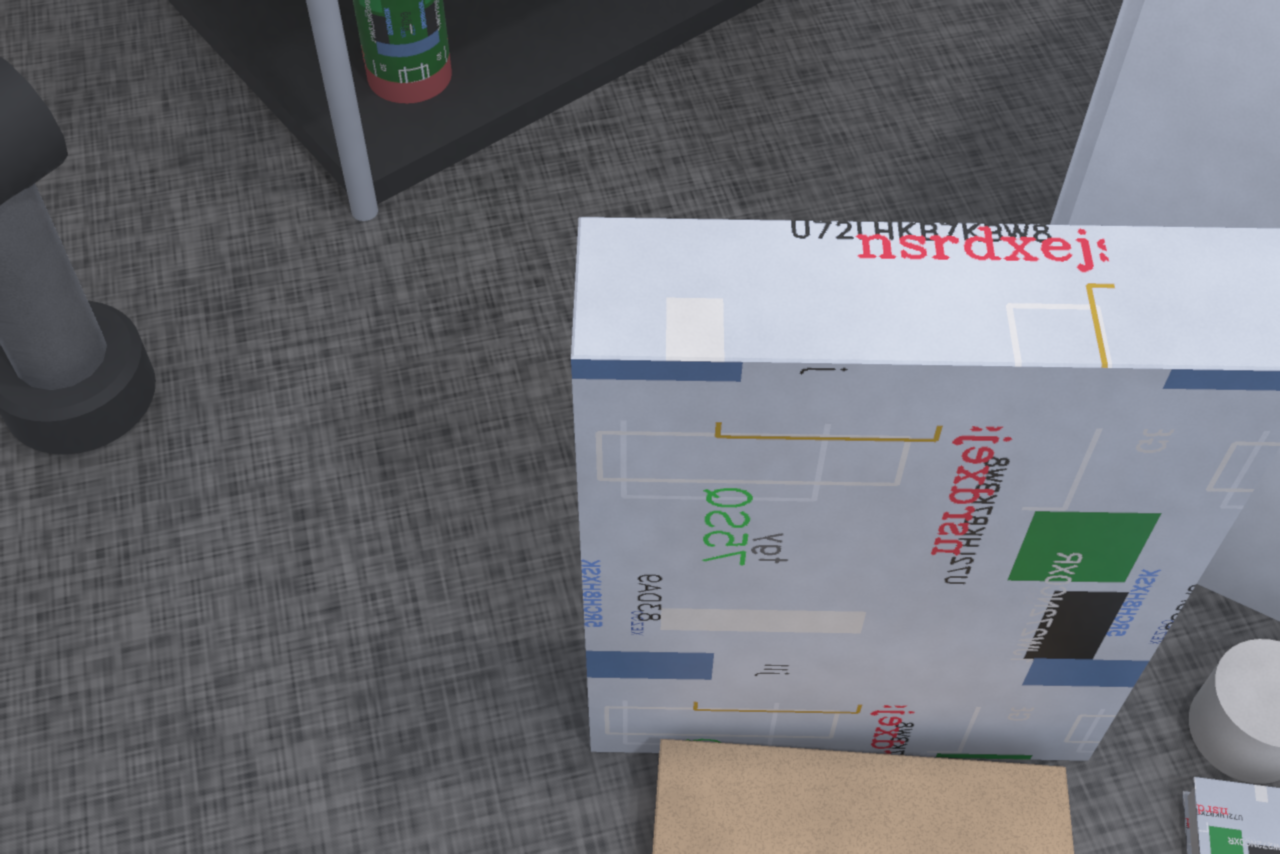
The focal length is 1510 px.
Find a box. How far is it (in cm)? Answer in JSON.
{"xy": [905, 472], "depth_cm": 46.6}
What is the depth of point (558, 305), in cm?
78.7
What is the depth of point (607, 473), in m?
0.469
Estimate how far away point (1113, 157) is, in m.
0.543
